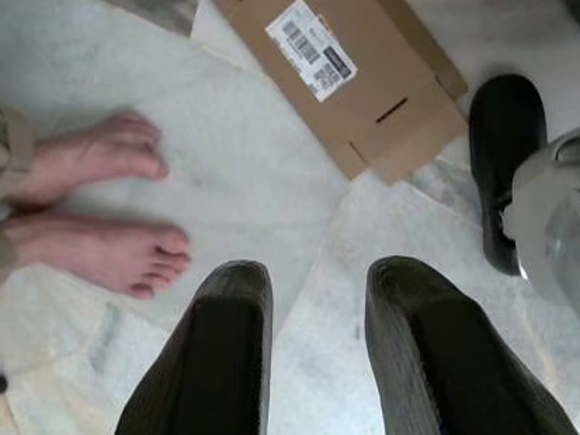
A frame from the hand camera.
how far behind point (410, 334), depth-wise, is point (106, 6)? (Unit: centimeters) No need to be exact. Use a full sentence.
Answer:
Relative to the camera, point (106, 6) is deeper than point (410, 334) by 58 centimeters.
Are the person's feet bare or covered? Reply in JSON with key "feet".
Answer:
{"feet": "bare"}
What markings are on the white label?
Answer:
It has black printed markings that look like barcodes and small text.
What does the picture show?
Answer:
A downward view of a pale marble-like floor with a person's bare feet, a brown cardboard piece, a dark shoe-like object and a pale rounded object, with two dark gripper fingers at the bottom.
